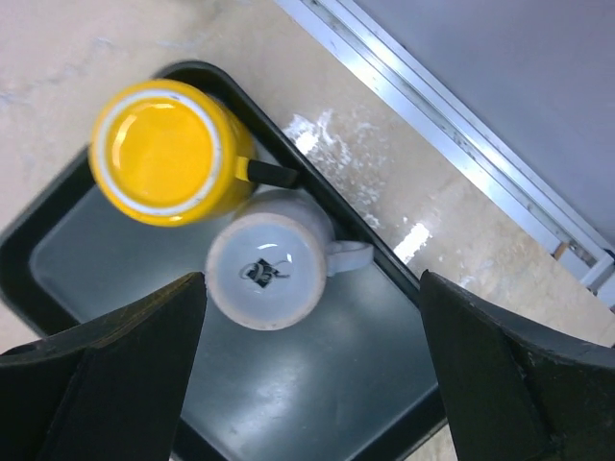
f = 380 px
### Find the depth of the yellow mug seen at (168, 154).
8.2 inches

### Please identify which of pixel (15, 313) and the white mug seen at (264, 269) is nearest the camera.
the white mug seen at (264, 269)

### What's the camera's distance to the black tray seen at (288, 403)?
12.6 inches

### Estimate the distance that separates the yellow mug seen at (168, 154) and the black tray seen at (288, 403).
8.9 inches

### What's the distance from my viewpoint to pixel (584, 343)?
3.1 inches

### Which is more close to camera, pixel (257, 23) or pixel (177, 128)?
pixel (177, 128)

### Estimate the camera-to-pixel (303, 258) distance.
8.2 inches

